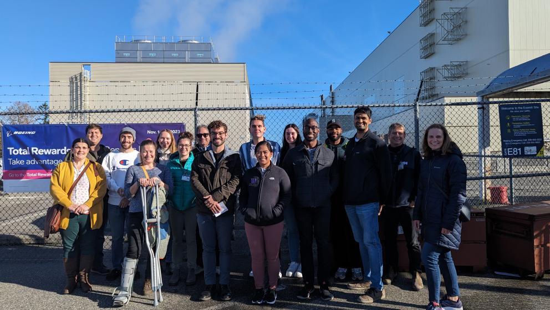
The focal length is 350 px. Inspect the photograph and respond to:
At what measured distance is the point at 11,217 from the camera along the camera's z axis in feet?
31.2

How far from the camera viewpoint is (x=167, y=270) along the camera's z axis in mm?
4879

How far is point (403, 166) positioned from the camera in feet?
14.2

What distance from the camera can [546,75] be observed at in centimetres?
672

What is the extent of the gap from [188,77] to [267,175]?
27.5 m

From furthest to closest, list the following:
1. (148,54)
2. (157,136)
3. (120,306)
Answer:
(148,54) > (157,136) > (120,306)

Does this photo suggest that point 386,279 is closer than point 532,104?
Yes

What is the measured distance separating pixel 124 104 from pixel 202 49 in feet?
107

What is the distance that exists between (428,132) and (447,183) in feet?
1.85

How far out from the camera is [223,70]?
29.5 m

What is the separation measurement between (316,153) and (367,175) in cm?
63

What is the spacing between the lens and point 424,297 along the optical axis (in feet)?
13.0

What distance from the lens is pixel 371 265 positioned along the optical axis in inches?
156

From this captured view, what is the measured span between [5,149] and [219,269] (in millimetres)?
4622

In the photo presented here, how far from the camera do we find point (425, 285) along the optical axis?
432cm

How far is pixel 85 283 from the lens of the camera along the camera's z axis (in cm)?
420

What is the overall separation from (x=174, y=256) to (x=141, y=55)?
5408 cm

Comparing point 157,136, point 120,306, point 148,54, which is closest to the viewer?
point 120,306

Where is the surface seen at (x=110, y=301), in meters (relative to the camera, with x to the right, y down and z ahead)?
(-1.86, 1.66, 3.94)

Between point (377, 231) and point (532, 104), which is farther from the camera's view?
point (532, 104)

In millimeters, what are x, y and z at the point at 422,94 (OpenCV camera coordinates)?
(12227, -4997, 28891)

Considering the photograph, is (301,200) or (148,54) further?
(148,54)

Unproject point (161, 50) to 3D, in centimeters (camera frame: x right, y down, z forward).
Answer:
(-1755, -1601, 5356)
